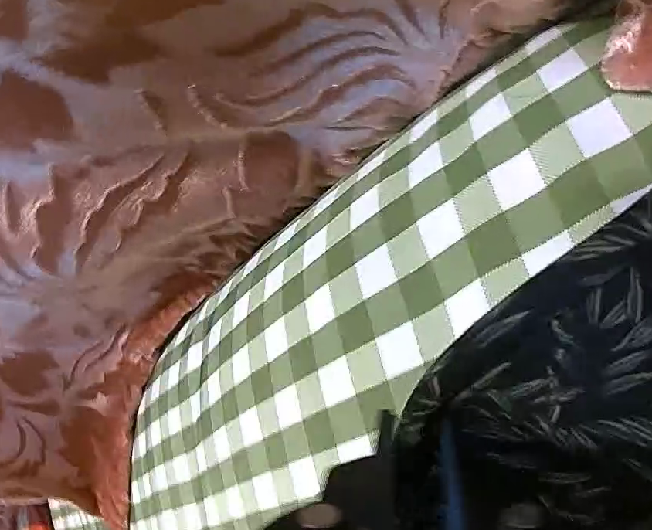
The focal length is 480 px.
Next, the distance between the surface at x=20, y=337 and the surface at x=605, y=240. Give it in cm. Reply in plain English. Somewhere around 30.4 centimeters.
Next, the distance between the surface at x=127, y=369 and the surface at x=39, y=369. Give it in cm. Reply in plain English. Somewhere around 8.0 centimeters.
Next, the distance between the surface at x=449, y=195 and the surface at x=317, y=512. Give it in cm. Reply in plain English. Somewhere around 8.7 centimeters.
Estimate how far from the lens the surface at x=605, y=240 is. Give it in cm. Reply in plain English. About 9.1 centimeters from the camera.
Give me the depth of the surface at x=39, y=369. Give it in cm. Reply in plain English. I'd say 29.8 centimeters.
How far from the camera would you say the surface at x=449, y=195 is? Give it in cm. Reply in plain English. I'd estimate 12.5 centimeters.
